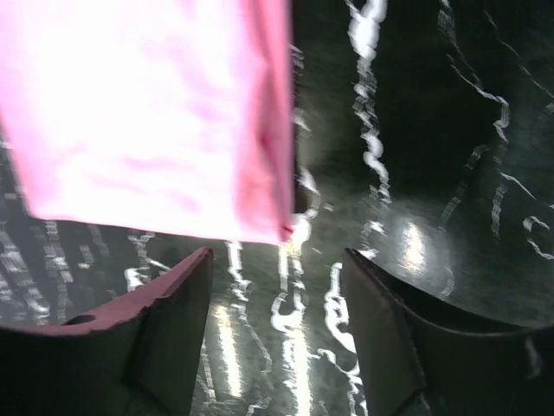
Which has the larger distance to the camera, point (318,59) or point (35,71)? It would be point (35,71).
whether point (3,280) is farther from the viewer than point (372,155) Yes
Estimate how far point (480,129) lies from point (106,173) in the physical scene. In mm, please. That's roughly 207mm.
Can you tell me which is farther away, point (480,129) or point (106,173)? Point (106,173) is further away.
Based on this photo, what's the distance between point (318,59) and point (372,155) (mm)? 54mm
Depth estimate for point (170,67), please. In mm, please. Around 173mm.
